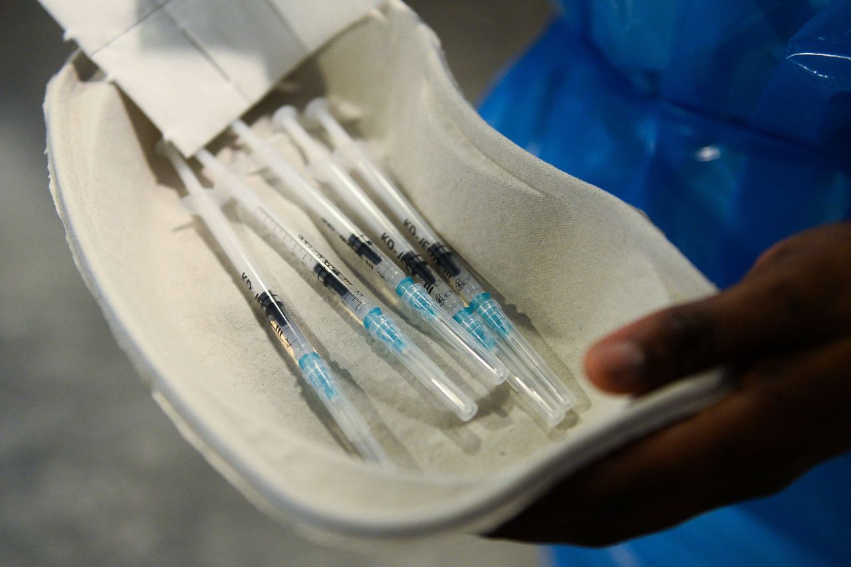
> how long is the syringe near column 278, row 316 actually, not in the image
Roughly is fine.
13cm
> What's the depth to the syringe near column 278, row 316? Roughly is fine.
28cm
